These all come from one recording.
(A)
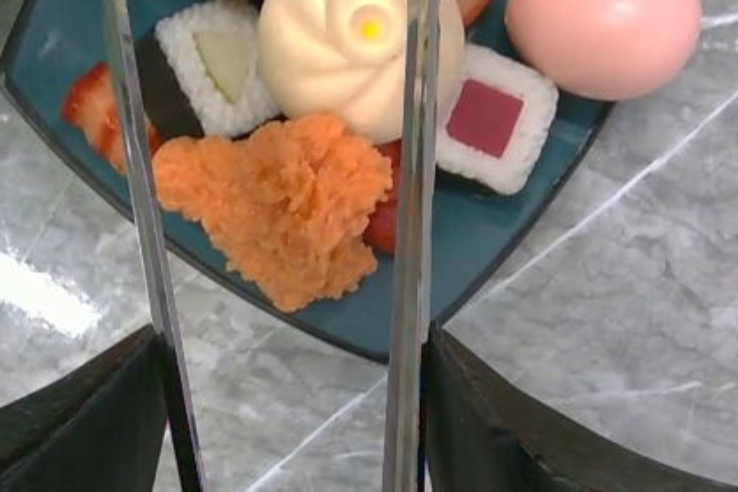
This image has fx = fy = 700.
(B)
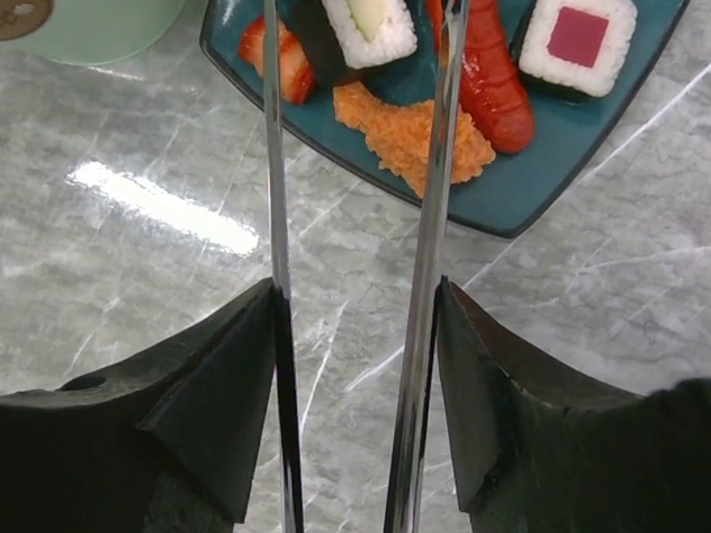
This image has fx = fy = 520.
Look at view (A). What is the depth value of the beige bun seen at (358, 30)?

approx. 18.1 cm

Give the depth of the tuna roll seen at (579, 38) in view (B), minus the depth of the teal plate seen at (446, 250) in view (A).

-3.7 cm

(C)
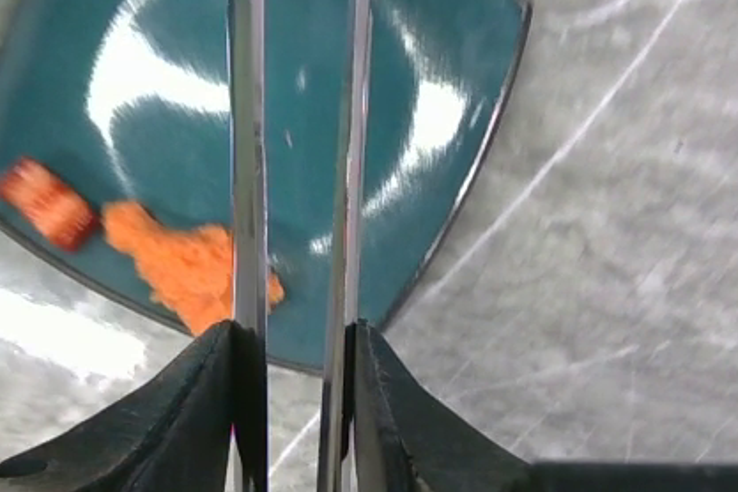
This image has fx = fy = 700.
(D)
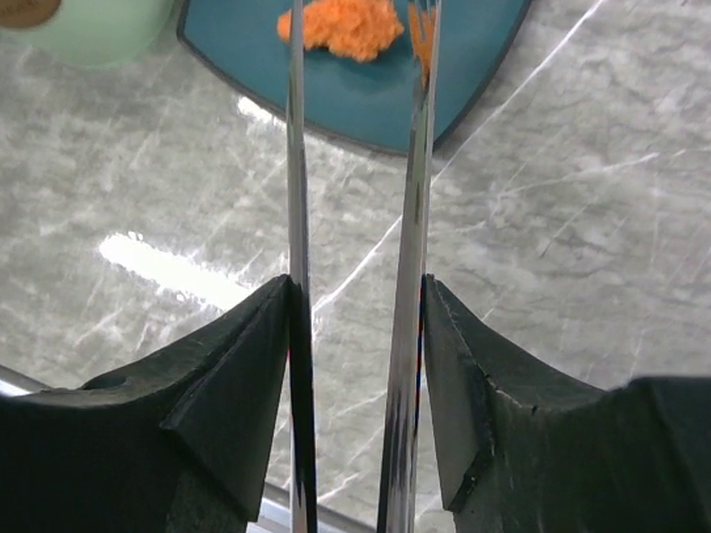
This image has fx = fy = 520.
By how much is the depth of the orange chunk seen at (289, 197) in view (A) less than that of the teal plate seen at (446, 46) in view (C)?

8.7 cm

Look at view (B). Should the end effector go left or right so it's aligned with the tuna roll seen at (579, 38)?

right

